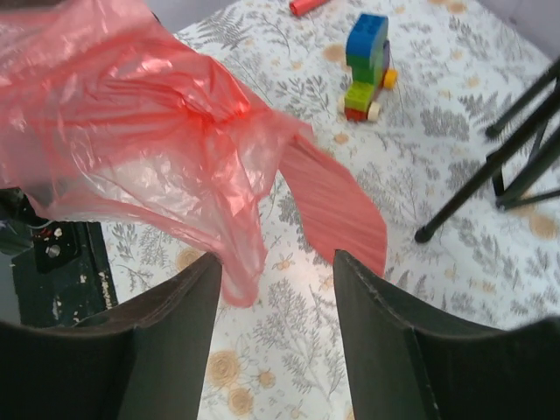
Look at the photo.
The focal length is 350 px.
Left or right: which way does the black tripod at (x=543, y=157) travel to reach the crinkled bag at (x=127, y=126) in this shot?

left

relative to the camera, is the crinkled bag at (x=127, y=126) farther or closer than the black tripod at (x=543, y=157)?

closer

